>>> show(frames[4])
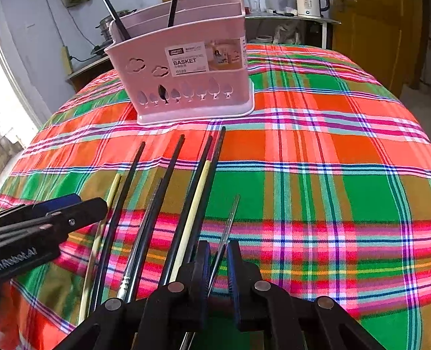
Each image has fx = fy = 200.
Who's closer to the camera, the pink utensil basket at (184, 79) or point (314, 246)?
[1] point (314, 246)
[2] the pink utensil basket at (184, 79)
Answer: 1
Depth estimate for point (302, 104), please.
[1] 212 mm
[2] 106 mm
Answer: 1
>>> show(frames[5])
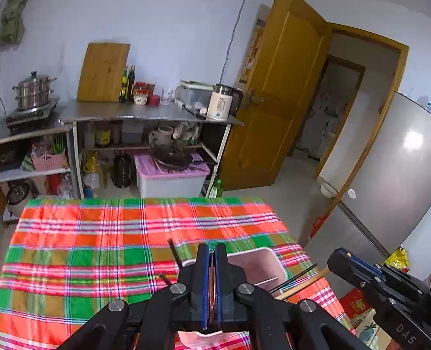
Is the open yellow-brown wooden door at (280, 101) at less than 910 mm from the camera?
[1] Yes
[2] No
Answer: 2
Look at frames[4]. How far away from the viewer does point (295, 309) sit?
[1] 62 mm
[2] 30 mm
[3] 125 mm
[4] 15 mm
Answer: 1
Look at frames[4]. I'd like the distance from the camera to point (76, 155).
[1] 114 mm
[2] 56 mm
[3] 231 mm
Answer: 3
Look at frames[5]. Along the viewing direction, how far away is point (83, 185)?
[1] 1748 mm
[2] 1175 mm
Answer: 2
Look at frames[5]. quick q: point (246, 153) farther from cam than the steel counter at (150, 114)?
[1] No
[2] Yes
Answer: 2
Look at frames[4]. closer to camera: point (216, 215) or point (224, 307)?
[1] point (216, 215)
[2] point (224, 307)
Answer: 2
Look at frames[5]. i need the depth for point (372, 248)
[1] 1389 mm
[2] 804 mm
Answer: 2
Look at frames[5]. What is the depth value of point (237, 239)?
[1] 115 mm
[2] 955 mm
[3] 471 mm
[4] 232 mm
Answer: 3
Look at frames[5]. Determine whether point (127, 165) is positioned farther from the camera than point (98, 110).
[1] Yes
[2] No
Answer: 1
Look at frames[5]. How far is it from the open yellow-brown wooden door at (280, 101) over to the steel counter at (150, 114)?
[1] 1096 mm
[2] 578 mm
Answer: 1
